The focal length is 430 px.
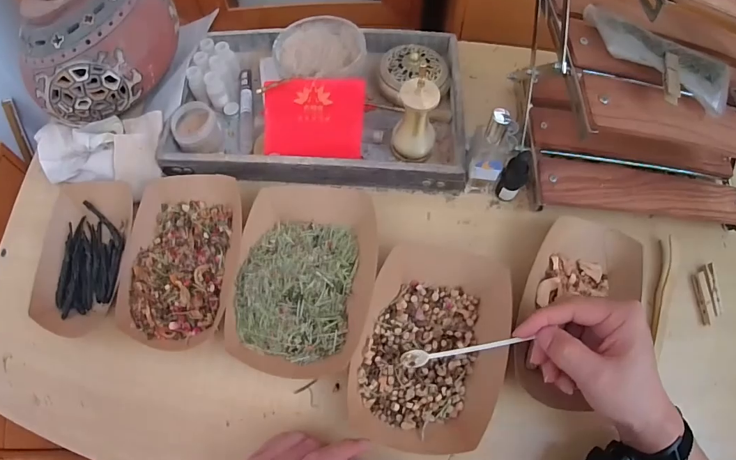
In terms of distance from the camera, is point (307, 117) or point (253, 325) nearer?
point (253, 325)

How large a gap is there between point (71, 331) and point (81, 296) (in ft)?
0.131

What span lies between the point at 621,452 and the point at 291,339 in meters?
0.296

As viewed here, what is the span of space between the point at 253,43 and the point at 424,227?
0.987 feet

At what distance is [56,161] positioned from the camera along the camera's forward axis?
1.351ft

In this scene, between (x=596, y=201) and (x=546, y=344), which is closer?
(x=546, y=344)

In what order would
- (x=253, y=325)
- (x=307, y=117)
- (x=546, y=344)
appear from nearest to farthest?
(x=546, y=344), (x=253, y=325), (x=307, y=117)

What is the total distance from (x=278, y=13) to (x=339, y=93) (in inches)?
15.19

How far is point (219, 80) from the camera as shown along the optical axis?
41.9cm

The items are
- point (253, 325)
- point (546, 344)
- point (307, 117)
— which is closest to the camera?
point (546, 344)

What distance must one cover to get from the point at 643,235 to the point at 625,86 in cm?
18.5

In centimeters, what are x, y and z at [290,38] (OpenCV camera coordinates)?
(-8.3, -21.1, 43.4)

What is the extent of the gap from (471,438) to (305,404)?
0.469 feet

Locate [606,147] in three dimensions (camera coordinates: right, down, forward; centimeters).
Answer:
(25.2, -8.2, 39.5)

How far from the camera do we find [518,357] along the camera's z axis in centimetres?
32.8

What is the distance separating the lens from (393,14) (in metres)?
0.667

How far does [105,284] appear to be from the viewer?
0.378m

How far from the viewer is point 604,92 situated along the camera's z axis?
27.3 cm

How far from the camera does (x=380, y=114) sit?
44.7 cm

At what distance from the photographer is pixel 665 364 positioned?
0.335m

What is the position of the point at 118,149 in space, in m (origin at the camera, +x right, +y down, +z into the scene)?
(-0.277, -0.088, 0.416)

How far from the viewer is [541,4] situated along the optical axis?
0.342 metres
